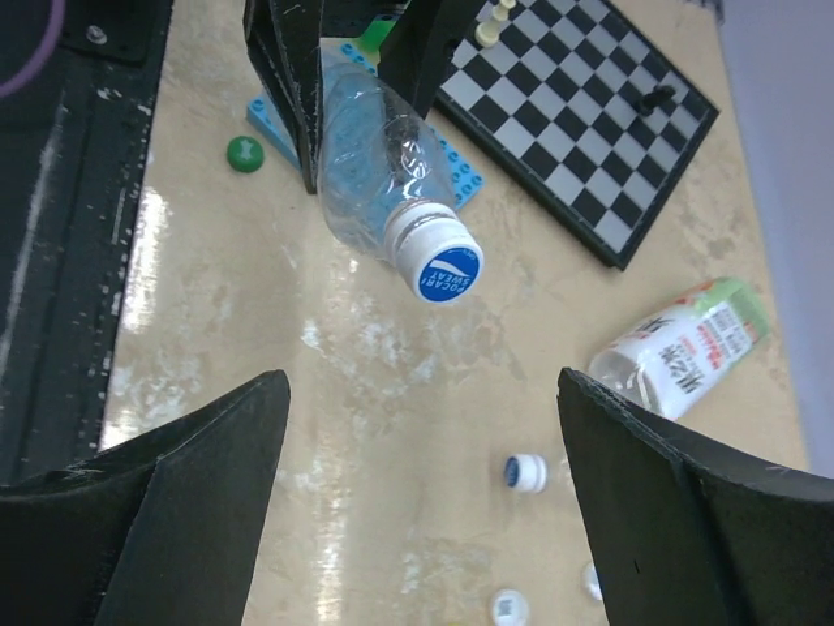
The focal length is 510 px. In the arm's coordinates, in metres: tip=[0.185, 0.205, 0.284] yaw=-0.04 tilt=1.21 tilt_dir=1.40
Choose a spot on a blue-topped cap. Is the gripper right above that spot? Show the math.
Blue-topped cap: at (439, 265)
Spot straight below the gripper: (305, 446)
Gap right in the picture ≈ 0.012 m
Gap up in the picture ≈ 0.046 m
Picture right, in the arm's axes = (cos(yaw), sin(yaw)) = (cos(-0.04), sin(-0.04)) = (0.999, -0.040)
Picture up, in the arm's axes = (-sin(yaw), cos(yaw)) = (0.040, 0.999)
Move = gap right * picture right + gap up * picture up = 0.012 * (0.999, -0.040) + 0.046 * (0.040, 0.999) = (0.014, 0.045) m
New position = tip + move = (0.185, 0.205) + (0.014, 0.045) = (0.199, 0.250) m
Length of the move = sqrt(0.014^2 + 0.045^2) = 0.047 m
Lined up (within 0.02 m)? 0.047 >= 0.02, so no
